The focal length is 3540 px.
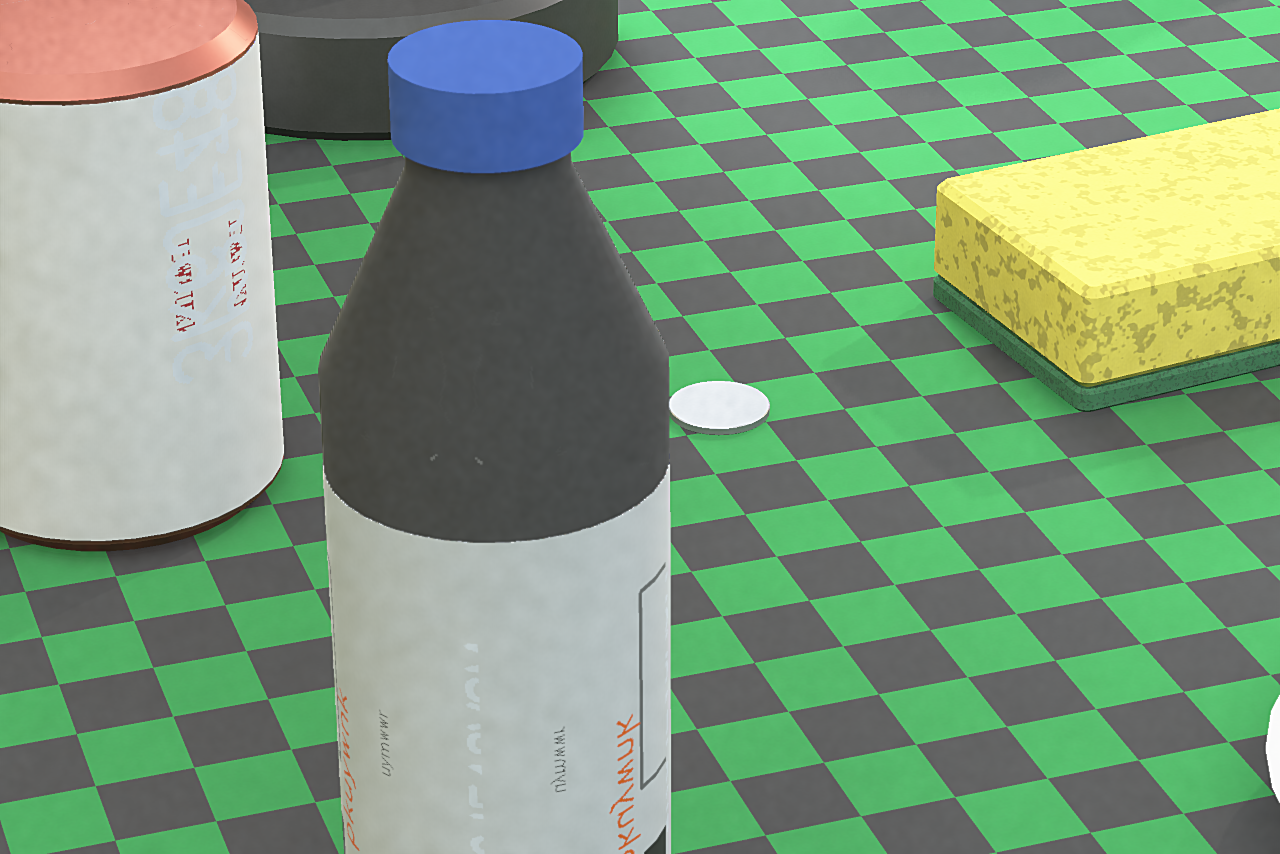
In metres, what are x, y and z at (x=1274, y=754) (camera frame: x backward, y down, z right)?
(-0.657, 0.061, 0.118)

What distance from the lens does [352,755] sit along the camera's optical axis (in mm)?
588

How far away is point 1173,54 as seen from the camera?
100.1 cm

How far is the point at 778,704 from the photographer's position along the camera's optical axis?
703 mm

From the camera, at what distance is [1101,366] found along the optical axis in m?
0.805

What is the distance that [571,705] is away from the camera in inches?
22.42

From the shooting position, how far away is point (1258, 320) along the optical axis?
2.691 ft

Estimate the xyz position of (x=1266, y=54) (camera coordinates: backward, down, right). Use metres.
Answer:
(-1.000, -0.105, 0.177)

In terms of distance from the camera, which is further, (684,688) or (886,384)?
(886,384)

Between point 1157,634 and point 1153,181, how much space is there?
6.29 inches

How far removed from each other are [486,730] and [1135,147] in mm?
351

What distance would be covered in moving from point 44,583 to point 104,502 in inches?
0.83

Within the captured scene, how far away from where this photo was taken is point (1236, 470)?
2.579 feet

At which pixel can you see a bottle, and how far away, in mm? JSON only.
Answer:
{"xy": [497, 481], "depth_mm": 547}

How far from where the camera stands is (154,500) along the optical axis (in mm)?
750

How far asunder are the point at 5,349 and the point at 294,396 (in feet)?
0.332

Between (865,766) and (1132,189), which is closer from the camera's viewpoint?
(865,766)

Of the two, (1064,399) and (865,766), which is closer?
(865,766)
